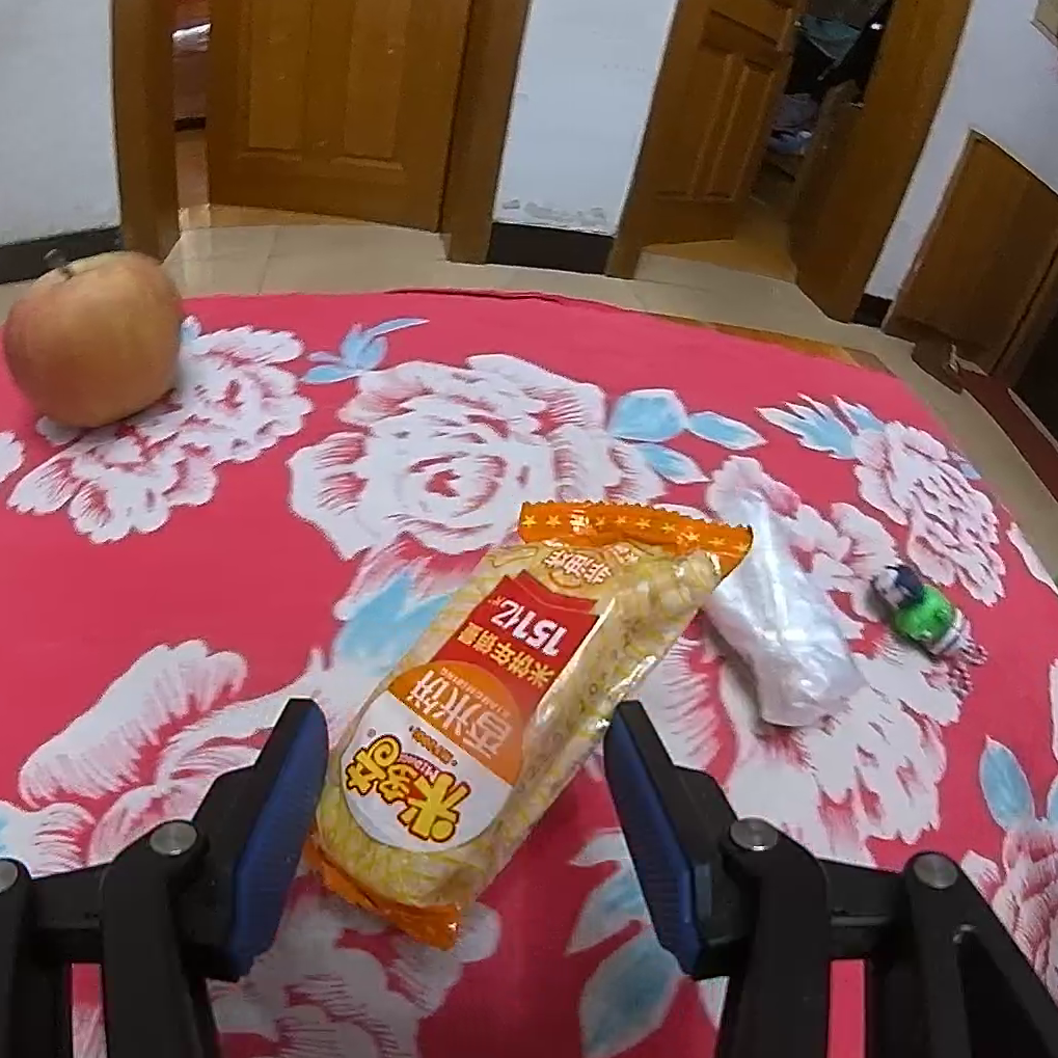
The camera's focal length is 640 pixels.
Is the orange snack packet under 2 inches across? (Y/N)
Y

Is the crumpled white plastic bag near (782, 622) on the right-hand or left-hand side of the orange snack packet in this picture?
right

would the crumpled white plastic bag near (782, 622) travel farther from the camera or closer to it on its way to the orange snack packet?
closer

